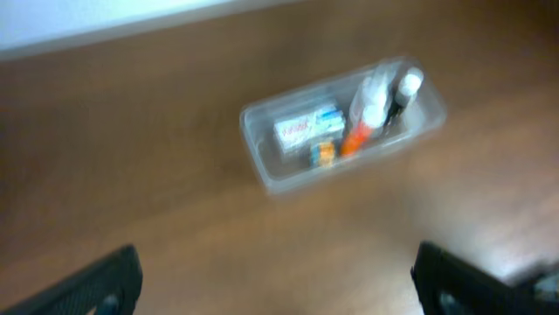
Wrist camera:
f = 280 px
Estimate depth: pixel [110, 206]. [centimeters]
47.4
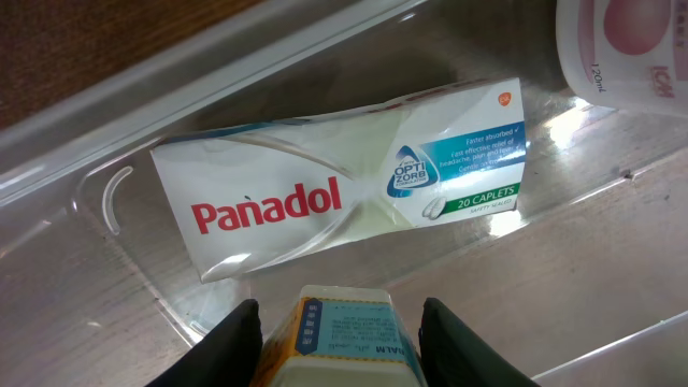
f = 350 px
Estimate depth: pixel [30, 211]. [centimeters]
14.2
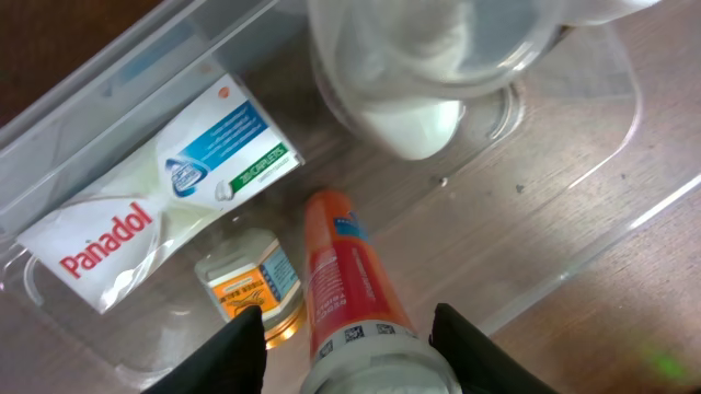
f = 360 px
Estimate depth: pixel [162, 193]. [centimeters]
15.6
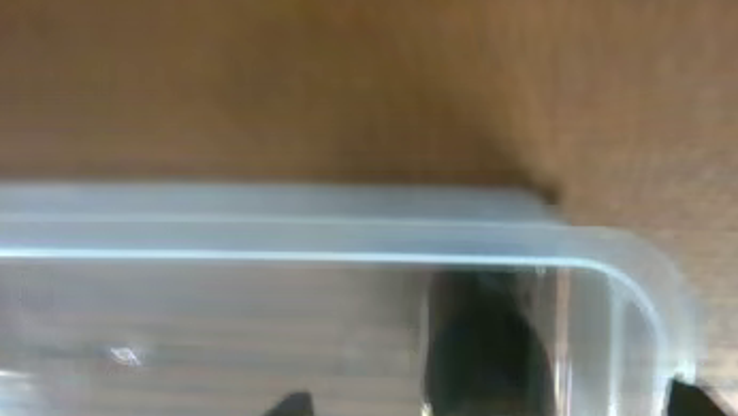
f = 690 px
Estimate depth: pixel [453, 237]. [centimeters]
13.5
